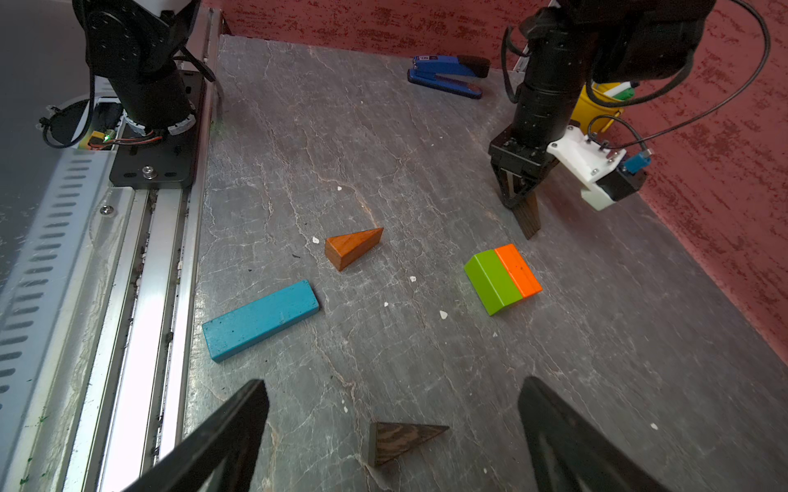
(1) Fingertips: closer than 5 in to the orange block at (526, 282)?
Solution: No
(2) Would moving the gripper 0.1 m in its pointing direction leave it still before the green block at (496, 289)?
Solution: Yes
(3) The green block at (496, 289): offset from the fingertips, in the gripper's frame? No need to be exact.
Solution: 0.11 m right, 0.09 m down and 0.18 m forward
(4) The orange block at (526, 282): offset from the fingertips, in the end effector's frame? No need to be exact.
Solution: 0.15 m right, 0.09 m down and 0.19 m forward
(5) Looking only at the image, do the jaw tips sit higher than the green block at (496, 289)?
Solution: No
